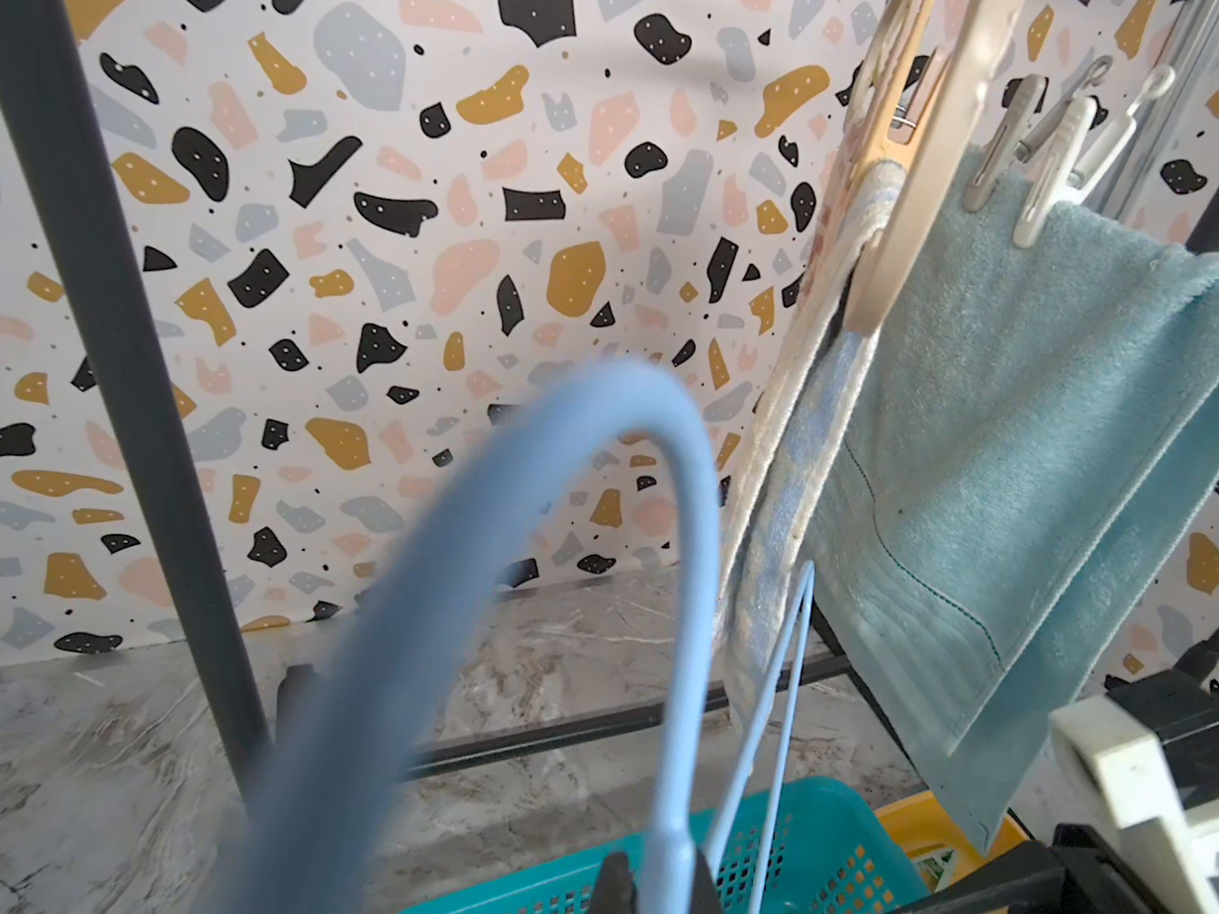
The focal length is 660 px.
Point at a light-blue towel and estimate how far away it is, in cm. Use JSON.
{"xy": [1081, 366], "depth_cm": 30.1}
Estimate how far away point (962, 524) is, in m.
0.363
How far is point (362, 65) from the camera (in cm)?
43.9
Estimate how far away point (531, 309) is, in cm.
58.4
